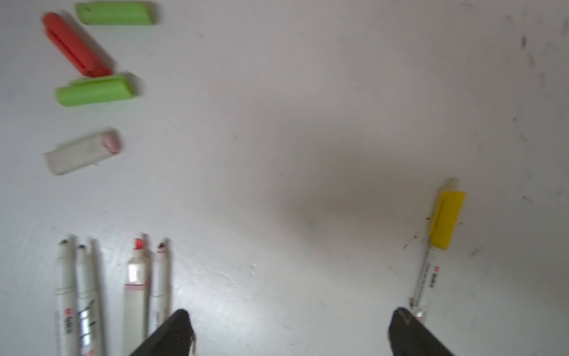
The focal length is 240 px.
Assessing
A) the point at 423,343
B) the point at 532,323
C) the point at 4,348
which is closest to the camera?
the point at 423,343

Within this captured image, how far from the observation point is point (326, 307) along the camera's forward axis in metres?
0.17

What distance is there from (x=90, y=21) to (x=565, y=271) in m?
0.40

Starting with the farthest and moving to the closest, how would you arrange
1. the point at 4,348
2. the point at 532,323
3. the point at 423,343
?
1. the point at 532,323
2. the point at 4,348
3. the point at 423,343

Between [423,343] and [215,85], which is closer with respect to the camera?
[423,343]

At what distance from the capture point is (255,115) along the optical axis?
17.1 cm

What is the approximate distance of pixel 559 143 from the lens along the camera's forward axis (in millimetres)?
197

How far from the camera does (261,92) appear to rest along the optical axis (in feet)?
0.56

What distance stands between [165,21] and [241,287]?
177 millimetres

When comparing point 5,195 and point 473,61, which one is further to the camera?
point 473,61

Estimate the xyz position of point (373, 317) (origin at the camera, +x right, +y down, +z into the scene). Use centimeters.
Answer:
(6.7, 9.8, 17.8)

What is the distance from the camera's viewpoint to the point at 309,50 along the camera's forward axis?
0.18 metres

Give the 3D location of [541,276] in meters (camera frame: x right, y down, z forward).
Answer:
(0.211, 0.075, 0.194)

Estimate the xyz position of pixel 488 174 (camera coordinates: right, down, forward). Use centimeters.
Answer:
(16.0, -0.2, 19.0)

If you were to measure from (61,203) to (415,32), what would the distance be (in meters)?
0.27

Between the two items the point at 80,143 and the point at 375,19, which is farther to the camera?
the point at 375,19

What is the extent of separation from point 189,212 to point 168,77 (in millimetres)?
86

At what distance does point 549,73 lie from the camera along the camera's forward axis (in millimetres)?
197

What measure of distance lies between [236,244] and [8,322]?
0.487 ft

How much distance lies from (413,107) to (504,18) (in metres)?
0.10

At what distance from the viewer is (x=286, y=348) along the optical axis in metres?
0.17

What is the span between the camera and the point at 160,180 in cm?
16.4

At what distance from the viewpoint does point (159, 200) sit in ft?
0.54
